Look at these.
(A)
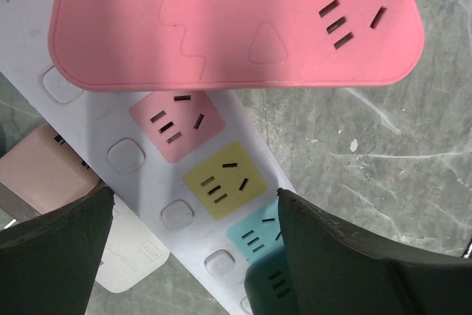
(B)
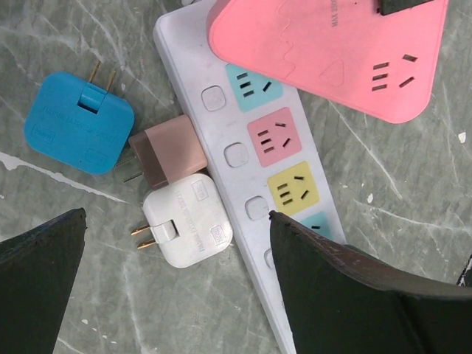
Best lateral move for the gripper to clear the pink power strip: left.
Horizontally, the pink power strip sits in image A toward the left.
